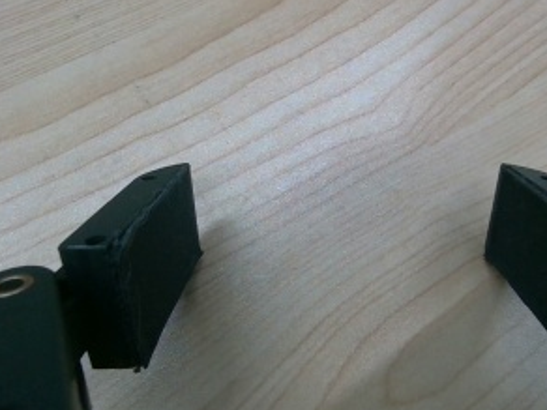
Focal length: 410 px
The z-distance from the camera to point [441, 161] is 11 centimetres.
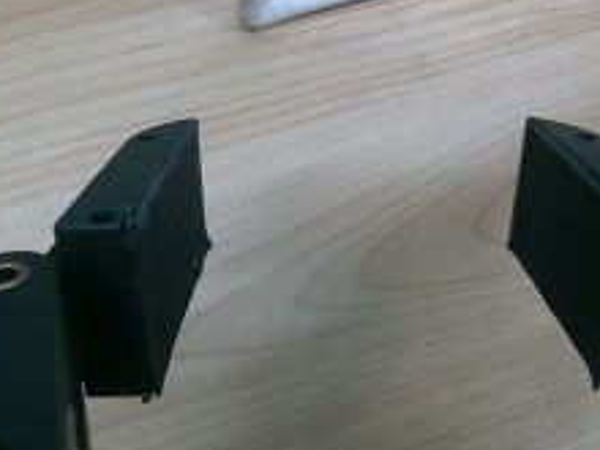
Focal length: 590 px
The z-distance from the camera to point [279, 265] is 14 centimetres.
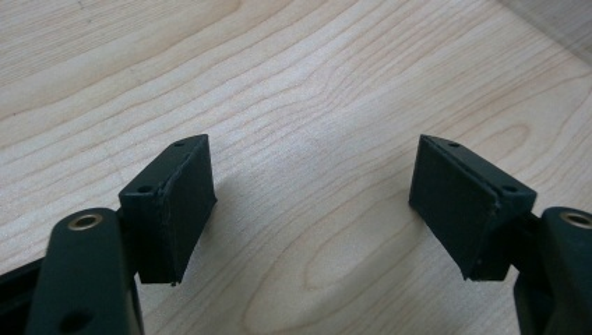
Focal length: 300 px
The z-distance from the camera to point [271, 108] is 12 centimetres.
